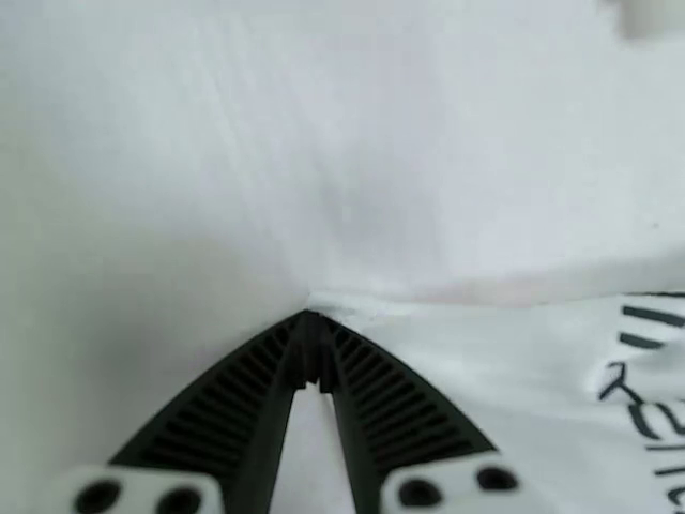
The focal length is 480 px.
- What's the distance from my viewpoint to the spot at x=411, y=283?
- 0.135 m
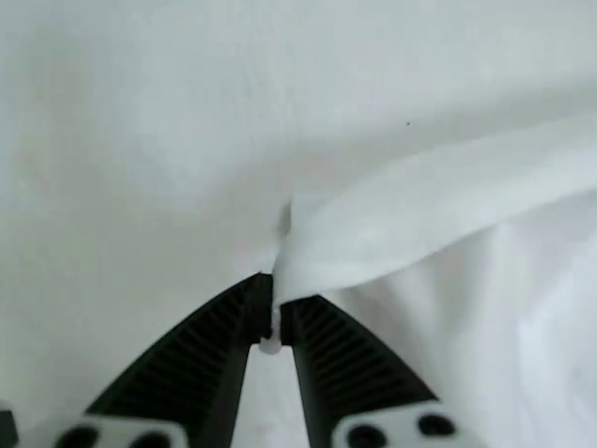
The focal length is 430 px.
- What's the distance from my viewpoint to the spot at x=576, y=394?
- 0.157 m
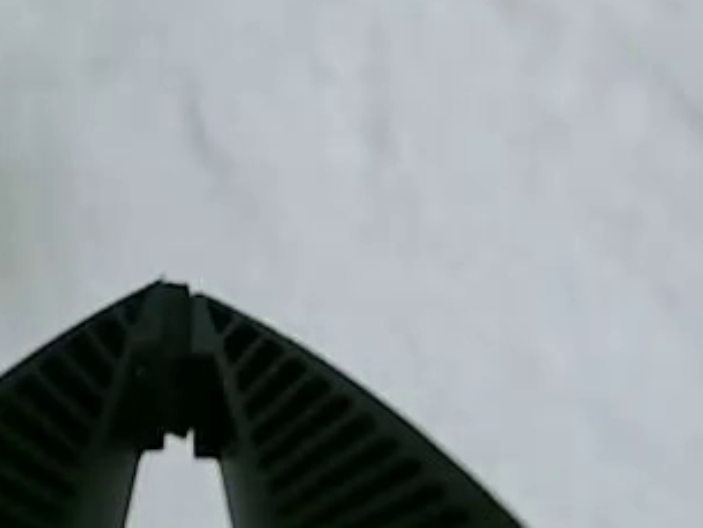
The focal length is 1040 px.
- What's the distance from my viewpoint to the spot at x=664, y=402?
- 0.184 m
